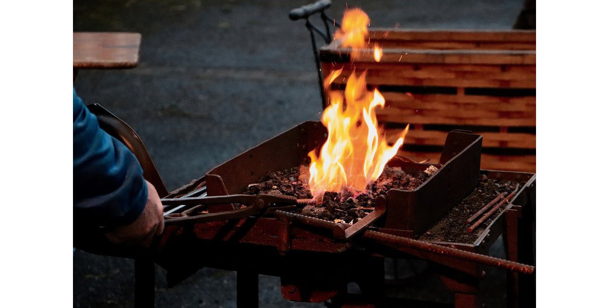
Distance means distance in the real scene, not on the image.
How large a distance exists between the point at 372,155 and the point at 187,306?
1.52 m

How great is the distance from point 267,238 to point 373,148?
0.78 metres

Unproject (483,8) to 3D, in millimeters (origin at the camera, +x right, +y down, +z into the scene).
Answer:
(2731, -2227, 11484)

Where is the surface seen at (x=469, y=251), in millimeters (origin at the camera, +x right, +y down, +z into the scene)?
(479, 284, 2176)

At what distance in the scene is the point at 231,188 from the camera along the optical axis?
263 cm

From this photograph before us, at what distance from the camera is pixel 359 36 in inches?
156

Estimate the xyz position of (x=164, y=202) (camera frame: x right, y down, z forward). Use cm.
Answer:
(-43, 15, 234)

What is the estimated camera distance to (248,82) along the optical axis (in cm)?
794

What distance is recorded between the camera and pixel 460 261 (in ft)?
7.16

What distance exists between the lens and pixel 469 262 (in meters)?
2.18

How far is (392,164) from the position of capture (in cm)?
306

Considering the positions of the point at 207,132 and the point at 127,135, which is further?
the point at 207,132

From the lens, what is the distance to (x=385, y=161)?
2818 millimetres

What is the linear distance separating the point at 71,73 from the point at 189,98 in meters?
5.61

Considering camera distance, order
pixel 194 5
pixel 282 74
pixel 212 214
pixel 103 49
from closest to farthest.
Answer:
pixel 212 214
pixel 103 49
pixel 282 74
pixel 194 5

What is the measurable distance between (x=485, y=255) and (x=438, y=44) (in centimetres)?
250

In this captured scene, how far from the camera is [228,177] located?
103 inches

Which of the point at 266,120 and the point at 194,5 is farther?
the point at 194,5

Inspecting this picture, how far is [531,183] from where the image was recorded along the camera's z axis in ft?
9.12

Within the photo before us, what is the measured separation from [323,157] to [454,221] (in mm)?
577

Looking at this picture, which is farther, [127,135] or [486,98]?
[486,98]

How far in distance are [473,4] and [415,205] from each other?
10.2 metres

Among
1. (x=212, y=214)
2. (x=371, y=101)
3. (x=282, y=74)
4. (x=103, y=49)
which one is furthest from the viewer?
(x=282, y=74)
